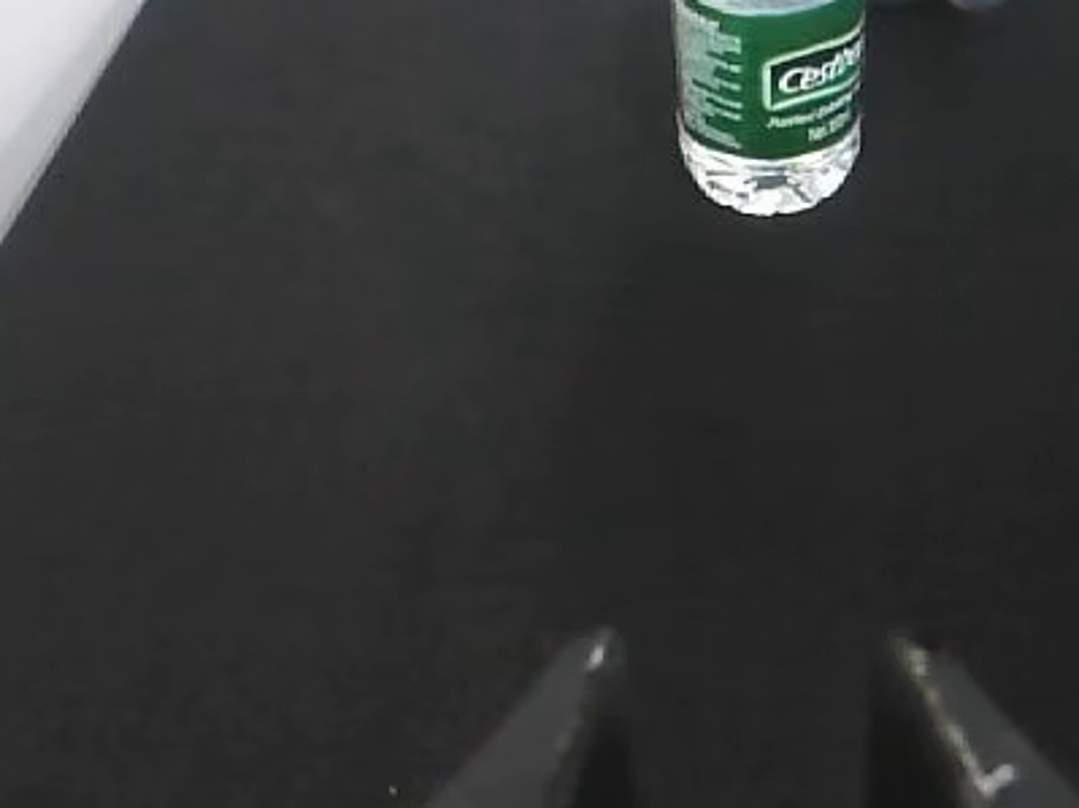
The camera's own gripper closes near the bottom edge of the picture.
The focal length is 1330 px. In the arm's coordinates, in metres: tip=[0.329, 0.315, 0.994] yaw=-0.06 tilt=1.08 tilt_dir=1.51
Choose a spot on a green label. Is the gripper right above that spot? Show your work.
Green label: at (772, 77)
Spot straight below the gripper: below the picture
Error right in the picture: about 0.012 m
Error up in the picture: about 0.256 m
Picture right, in the arm's axes = (cos(yaw), sin(yaw)) = (cos(-0.06), sin(-0.06)) = (0.998, -0.060)
Picture up, in the arm's axes = (-sin(yaw), cos(yaw)) = (0.060, 0.998)
Move = error right * picture right + error up * picture up = 0.012 * (0.998, -0.060) + 0.256 * (0.060, 0.998) = (0.027, 0.255) m
New position = tip + move = (0.329, 0.315) + (0.027, 0.255) = (0.356, 0.570) m
Distance to move = sqrt(0.027^2 + 0.255^2) = 0.256 m
Lined up (within 0.02 m)? 0.256 >= 0.02, so no
